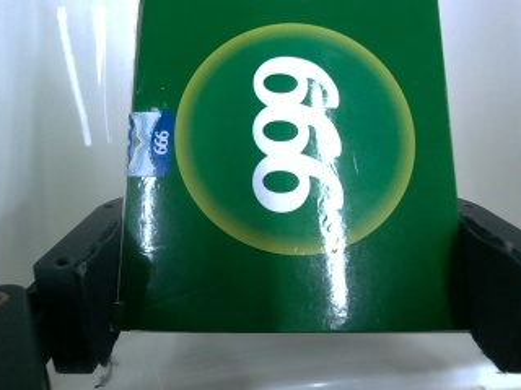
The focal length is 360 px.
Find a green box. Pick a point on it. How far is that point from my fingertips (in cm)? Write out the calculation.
Where the fingertips would meet: pixel (283, 215), depth ≈ 11.2 cm
Green box: pixel (292, 220), depth ≈ 8.1 cm
Forward = object depth − fingertip depth = 8.1 − 11.2 = -3.1 cm
Right of the fingertips ≈ 0.0 cm
Down from the fingertips ≈ -0.1 cm
Total distance = √(forward² + right² + down²) = √((-3.1)² + 0.0² + (-0.1)²) = 3.1 cm
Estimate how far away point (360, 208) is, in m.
0.081
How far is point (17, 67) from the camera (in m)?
0.201
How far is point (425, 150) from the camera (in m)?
0.083
